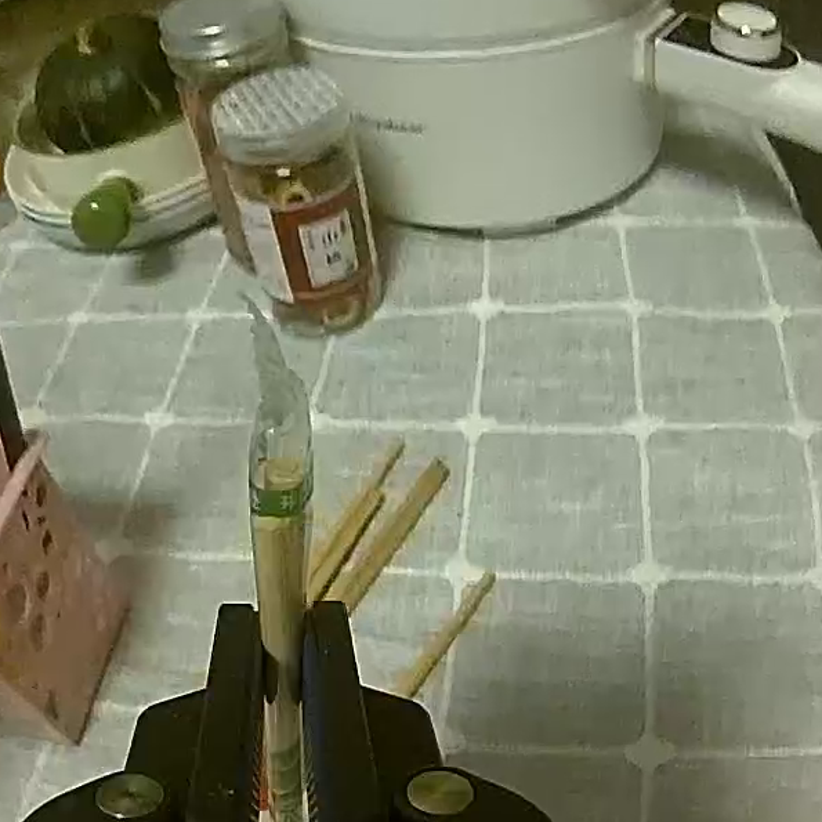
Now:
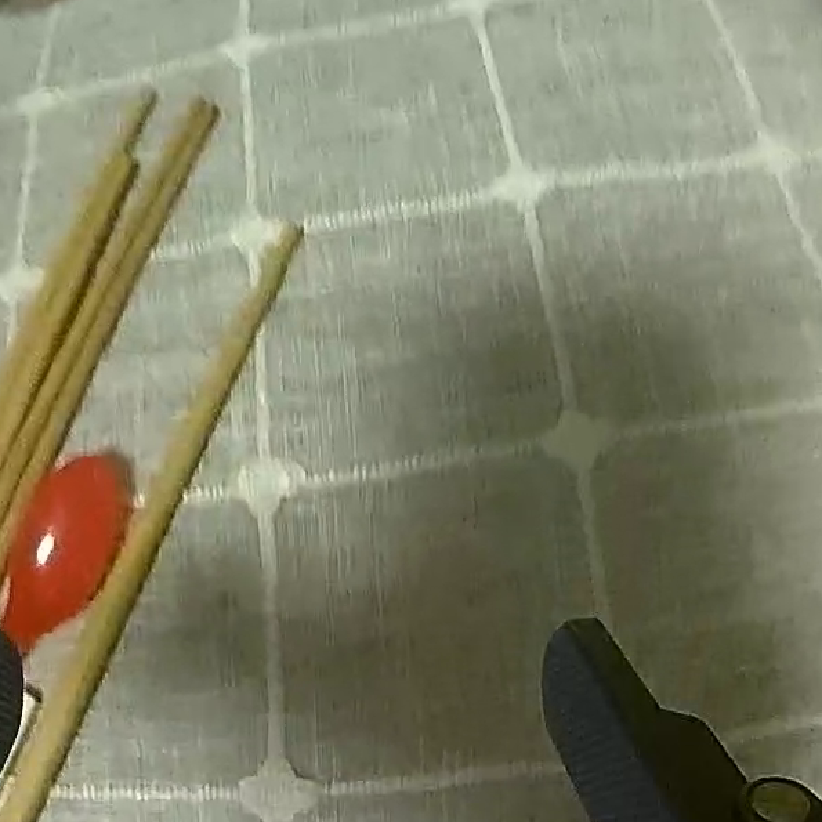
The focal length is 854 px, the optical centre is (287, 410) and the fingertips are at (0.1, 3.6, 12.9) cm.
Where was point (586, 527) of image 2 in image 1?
[642, 807]
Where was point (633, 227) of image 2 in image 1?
[716, 615]
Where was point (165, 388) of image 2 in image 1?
[380, 665]
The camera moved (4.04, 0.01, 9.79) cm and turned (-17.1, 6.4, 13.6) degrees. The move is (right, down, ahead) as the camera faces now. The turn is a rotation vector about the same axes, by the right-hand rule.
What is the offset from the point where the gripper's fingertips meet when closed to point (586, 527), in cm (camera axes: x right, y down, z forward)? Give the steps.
In image 1: (642, 807)
Lens distortion: too large to triangulate
Depth ≈ 17.4 cm
Right of the camera ≈ 6.4 cm
Down from the camera ≈ 2.5 cm
From the fingertips = (right, down, depth) − fingertips = (6.4, 2.5, 17.4) − (0.1, 3.6, 12.9) = (6.3, -1.1, 4.5) cm
Would closing now pinch that exact spot? no
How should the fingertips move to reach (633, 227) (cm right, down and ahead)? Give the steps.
In image 1: (716, 615)
Lens distortion: too large to triangulate
Depth ≈ 19.6 cm
Right of the camera ≈ 8.6 cm
Down from the camera ≈ -4.6 cm
From the fingertips = (right, down, depth) − fingertips = (8.6, -4.6, 19.6) − (0.1, 3.6, 12.9) = (8.5, -8.2, 6.7) cm
Would closing now pinch that exact spot? no
